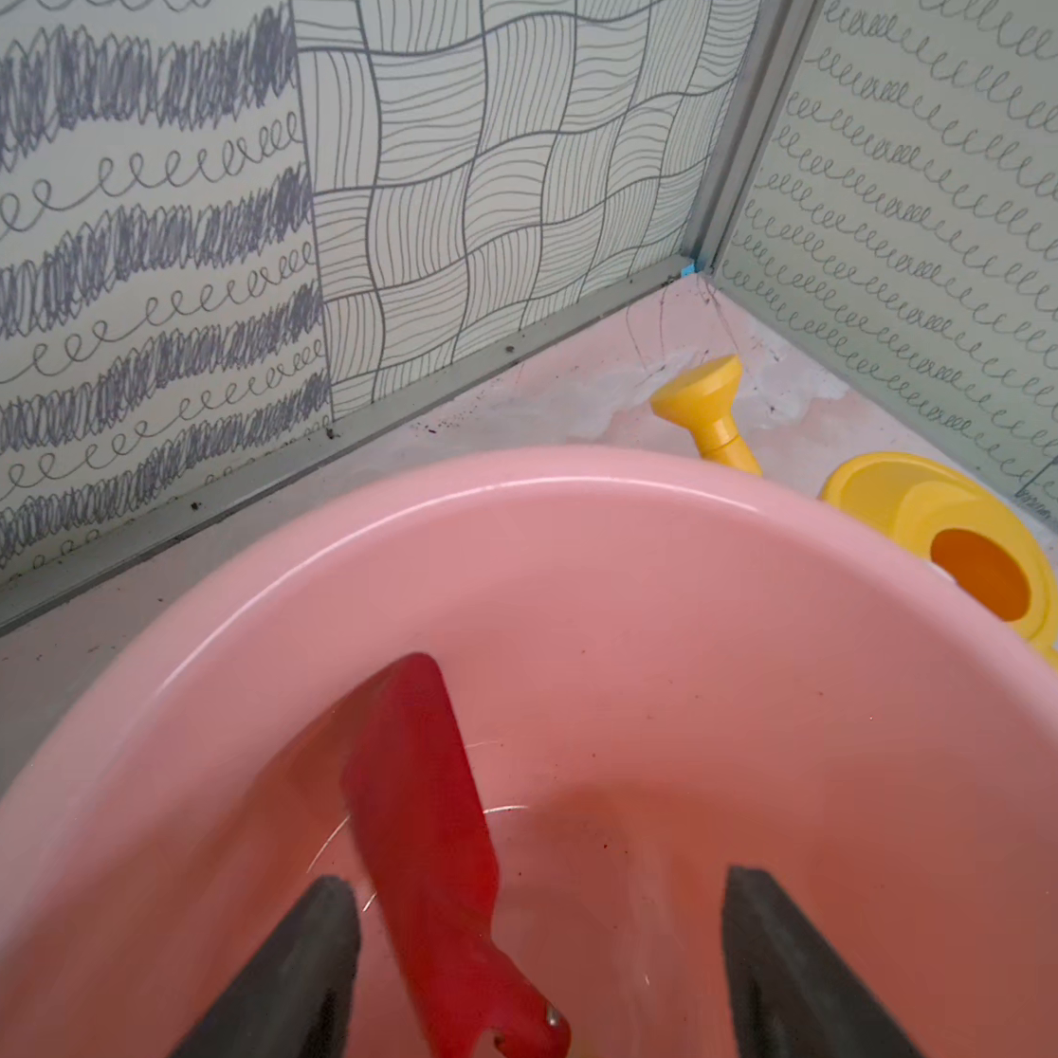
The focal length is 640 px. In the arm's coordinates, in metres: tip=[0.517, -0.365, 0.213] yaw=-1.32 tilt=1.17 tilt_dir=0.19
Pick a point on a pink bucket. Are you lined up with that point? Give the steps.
Pink bucket: pixel (1053, 920)
Going straight down, the gripper lands at: (468, 1031)
Offset right in the picture ≈ 0.113 m
Offset up in the picture ≈ 0.006 m
Picture right, in the arm's axes = (cos(yaw), sin(yaw)) = (cos(-1.32), sin(-1.32)) = (0.248, -0.969)
Picture up, in the arm's axes = (-sin(yaw), cos(yaw)) = (0.969, 0.248)
Move = offset right · picture right + offset up · picture up = 0.113 · (0.248, -0.969) + 0.006 · (0.969, 0.248) = (0.034, -0.108) m
Target = tip + move = (0.517, -0.365) + (0.034, -0.108) = (0.551, -0.473) m
Distance to move = √(0.034² + (-0.108)²) = 0.113 m
Lined up (within 0.02 m)? 0.113 ≥ 0.02, so no
